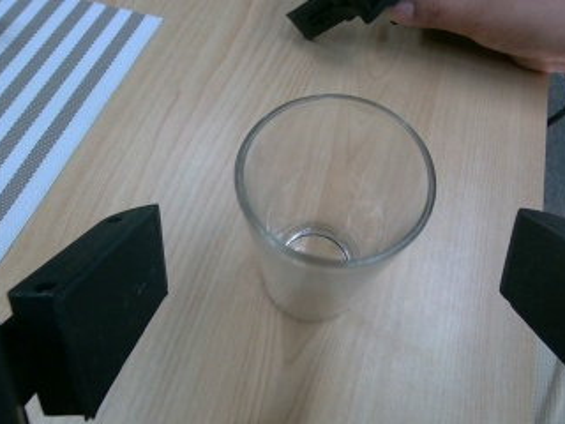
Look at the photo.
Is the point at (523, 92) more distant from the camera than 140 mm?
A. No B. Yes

B.

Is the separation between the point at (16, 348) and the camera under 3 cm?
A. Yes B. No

B.

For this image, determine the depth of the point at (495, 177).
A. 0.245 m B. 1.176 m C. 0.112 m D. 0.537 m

A.

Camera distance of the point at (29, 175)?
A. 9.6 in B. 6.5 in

A.

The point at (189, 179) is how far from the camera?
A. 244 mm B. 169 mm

A.

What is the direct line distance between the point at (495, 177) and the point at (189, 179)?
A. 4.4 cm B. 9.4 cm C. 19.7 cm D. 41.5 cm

C.

